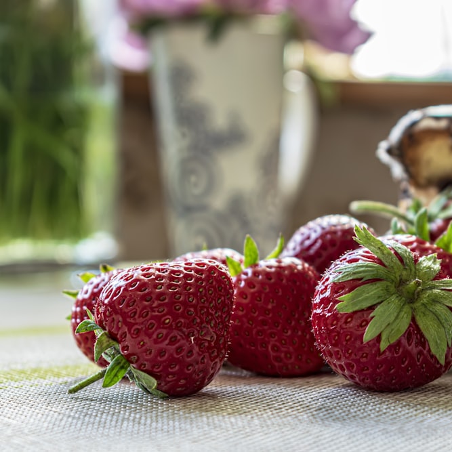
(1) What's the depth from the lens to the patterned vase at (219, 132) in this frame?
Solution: 53 centimetres
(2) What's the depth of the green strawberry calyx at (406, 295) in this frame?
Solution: 25 centimetres
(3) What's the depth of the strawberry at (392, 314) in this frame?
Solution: 24 centimetres
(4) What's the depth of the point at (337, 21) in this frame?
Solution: 54 centimetres
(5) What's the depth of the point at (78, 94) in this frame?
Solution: 56 centimetres
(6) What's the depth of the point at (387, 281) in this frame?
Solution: 25 centimetres
